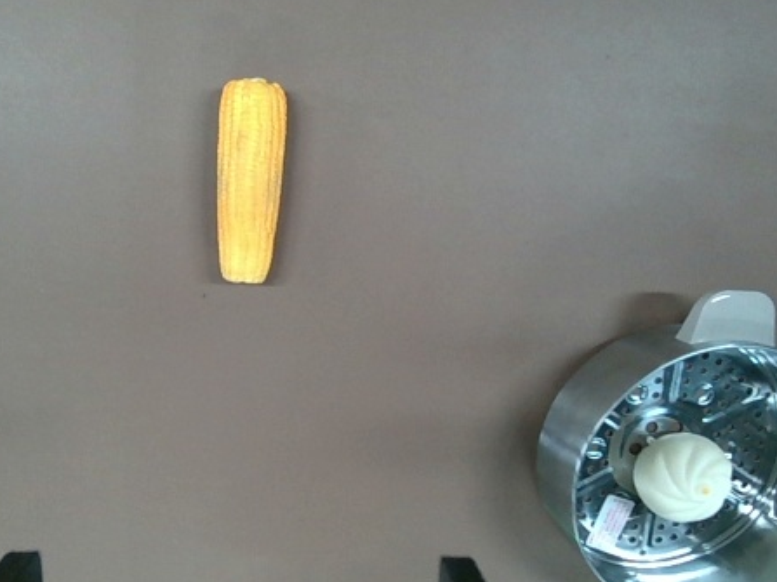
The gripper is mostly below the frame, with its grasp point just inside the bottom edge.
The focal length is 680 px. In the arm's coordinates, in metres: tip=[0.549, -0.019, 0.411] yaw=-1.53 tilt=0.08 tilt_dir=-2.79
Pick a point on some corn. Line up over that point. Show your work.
Corn: at (254, 103)
Going straight down, the gripper lands at: (261, 305)
Error right in the image ≈ -0.002 m
Error up in the image ≈ 0.157 m
Image right, in the arm's axes = (cos(yaw), sin(yaw)) = (cos(-1.53), sin(-1.53)) = (0.041, -0.999)
Image up, in the arm's axes = (-sin(yaw), cos(yaw)) = (0.999, 0.041)
Move = error right × image right + error up × image up = -0.002 × (0.041, -0.999) + 0.157 × (0.999, 0.041) = (0.157, 0.008) m
New position = tip + move = (0.549, -0.019) + (0.157, 0.008) = (0.706, -0.011) m
Distance to move = √(0.157² + 0.008²) = 0.157 m
Lined up to begin with (within 0.02 m)? 0.157 ≥ 0.02, so no
